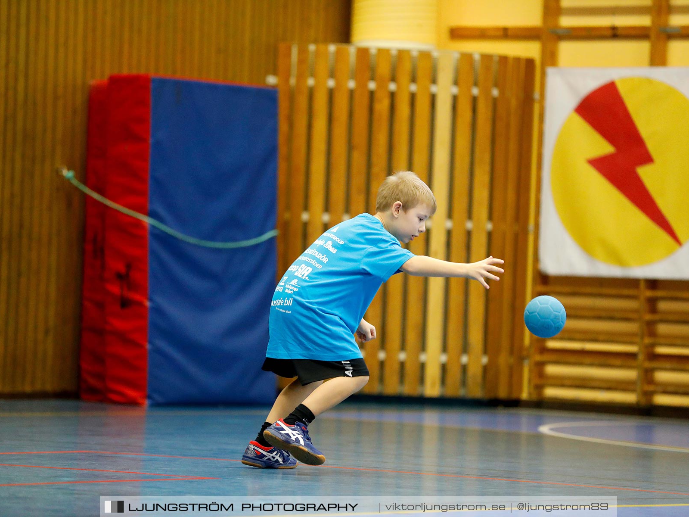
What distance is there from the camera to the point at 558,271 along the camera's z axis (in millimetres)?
17970

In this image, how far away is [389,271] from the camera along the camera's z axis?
8468 mm

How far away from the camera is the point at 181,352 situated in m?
15.6

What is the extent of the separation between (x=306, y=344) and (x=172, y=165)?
280 inches

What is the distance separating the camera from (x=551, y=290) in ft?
59.7

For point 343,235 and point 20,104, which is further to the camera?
point 20,104

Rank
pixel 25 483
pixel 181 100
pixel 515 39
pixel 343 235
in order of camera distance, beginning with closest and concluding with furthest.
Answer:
pixel 25 483, pixel 343 235, pixel 181 100, pixel 515 39

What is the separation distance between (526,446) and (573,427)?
122 inches

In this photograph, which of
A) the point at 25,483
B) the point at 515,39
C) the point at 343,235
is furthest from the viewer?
the point at 515,39

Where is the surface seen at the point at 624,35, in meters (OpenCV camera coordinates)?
(2.67, -2.12, 18.23)

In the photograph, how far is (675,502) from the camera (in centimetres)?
774

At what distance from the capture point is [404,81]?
57.3ft

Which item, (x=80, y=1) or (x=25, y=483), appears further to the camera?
(x=80, y=1)

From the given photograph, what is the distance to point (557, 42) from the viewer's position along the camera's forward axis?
18.6 meters

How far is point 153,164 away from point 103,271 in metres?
1.08

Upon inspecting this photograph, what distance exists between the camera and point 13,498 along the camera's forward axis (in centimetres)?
675

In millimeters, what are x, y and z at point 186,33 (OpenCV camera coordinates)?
(-1435, -2042, 17433)

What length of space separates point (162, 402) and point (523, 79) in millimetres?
5124

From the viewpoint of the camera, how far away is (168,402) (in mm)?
15409

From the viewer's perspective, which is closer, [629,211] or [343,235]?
[343,235]

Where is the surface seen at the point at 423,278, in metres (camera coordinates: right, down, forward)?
(0.73, 0.18, 17.65)

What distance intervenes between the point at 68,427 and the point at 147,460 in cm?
296

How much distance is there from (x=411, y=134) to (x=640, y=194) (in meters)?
2.20
